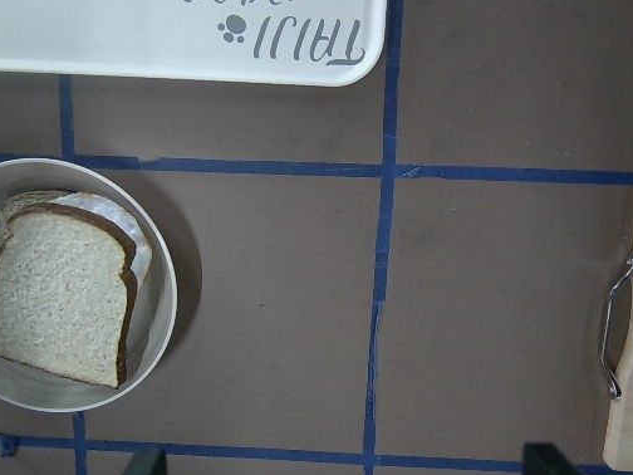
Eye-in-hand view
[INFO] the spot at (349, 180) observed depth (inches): 17.5
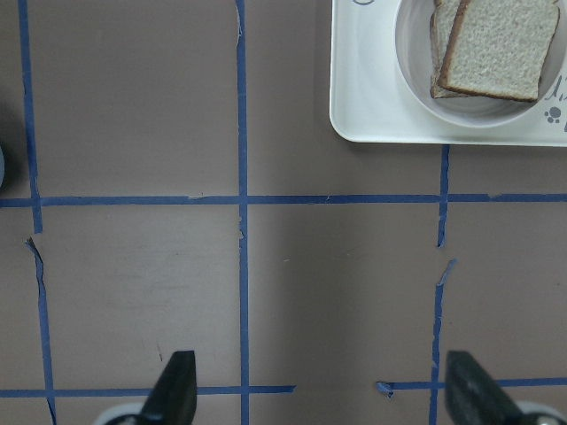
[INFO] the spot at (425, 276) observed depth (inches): 19.7
